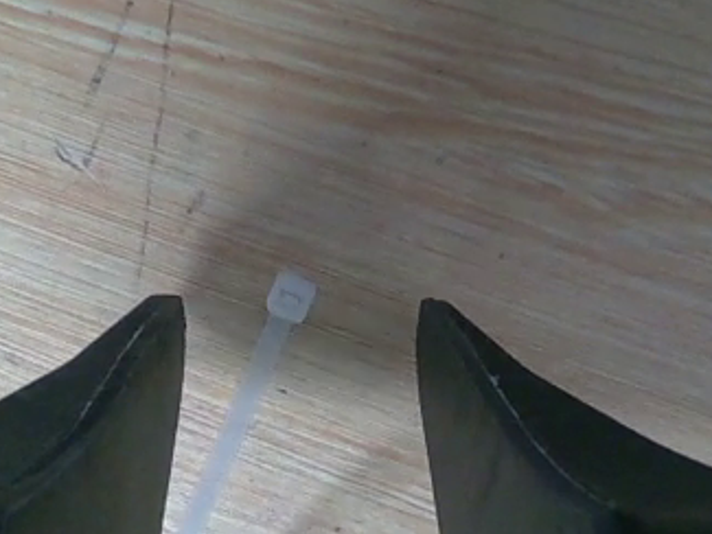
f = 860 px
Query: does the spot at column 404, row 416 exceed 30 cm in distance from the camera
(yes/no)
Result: No
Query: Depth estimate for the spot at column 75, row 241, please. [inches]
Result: 6.2 in
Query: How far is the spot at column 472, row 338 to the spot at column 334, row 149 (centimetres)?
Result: 4.9 cm
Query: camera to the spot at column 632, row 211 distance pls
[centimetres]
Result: 15.7 cm
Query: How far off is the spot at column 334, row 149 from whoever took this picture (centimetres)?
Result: 15.4 cm
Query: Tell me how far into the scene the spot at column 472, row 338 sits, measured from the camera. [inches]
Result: 4.8 in
